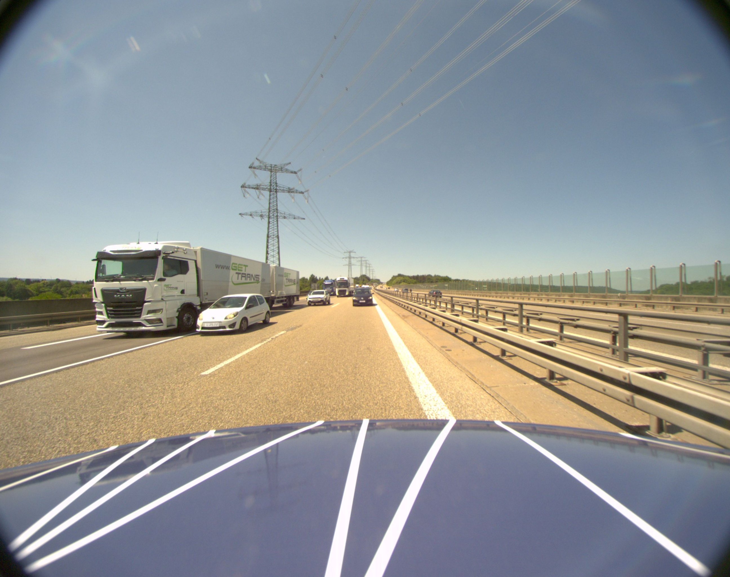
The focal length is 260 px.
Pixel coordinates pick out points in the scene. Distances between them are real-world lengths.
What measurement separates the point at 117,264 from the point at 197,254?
264cm

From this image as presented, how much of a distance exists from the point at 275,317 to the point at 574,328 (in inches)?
579

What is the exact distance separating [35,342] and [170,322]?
5251 millimetres

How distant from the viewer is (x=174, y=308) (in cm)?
987

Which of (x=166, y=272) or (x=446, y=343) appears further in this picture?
(x=166, y=272)

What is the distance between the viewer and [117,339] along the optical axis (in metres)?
9.97

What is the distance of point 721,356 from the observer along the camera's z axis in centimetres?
357

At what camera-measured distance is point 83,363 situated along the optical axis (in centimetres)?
646

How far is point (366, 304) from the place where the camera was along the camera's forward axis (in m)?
21.7

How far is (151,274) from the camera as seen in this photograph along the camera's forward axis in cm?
1108

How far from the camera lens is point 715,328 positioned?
11.3m

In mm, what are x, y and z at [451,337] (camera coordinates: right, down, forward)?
(2690, 1451, 8118)

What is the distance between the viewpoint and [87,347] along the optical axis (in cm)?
845

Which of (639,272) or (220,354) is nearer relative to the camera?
(220,354)

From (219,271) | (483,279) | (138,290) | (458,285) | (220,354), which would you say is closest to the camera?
(220,354)

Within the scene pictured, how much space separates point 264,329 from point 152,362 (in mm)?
4821

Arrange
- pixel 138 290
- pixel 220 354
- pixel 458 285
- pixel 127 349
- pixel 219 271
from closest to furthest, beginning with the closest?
pixel 220 354 → pixel 127 349 → pixel 138 290 → pixel 219 271 → pixel 458 285

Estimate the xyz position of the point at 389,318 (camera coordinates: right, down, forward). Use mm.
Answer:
(1289, 1490, 14160)

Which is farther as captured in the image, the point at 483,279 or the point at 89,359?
the point at 483,279

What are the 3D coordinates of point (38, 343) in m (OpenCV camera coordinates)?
(-12.35, 1.95, 9.66)

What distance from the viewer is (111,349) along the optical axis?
812 centimetres

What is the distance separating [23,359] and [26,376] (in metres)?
2.71

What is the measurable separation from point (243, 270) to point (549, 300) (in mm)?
35461
